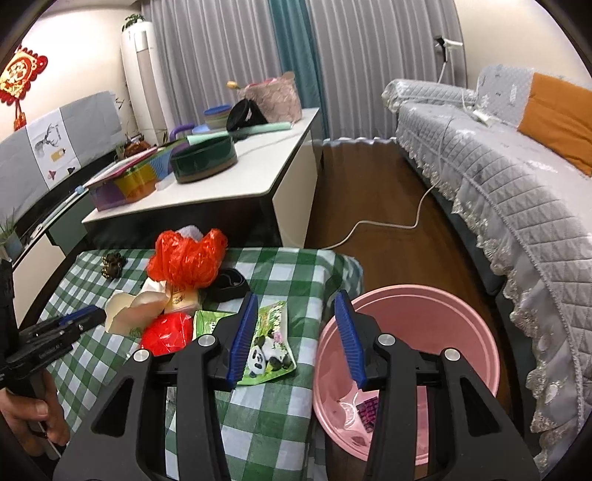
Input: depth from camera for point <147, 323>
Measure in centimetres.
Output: About 23.9 centimetres from the camera.
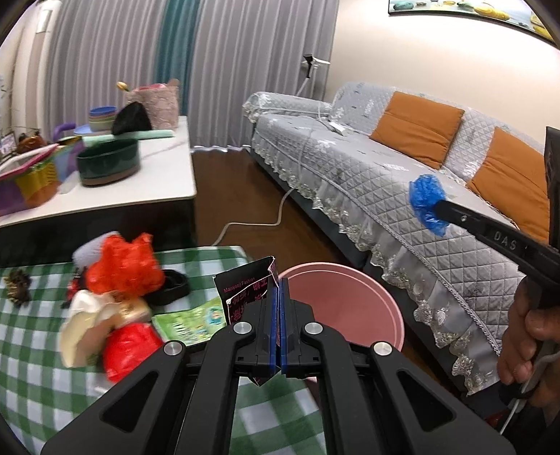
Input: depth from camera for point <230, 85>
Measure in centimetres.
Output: About 170.9 centimetres from the camera.
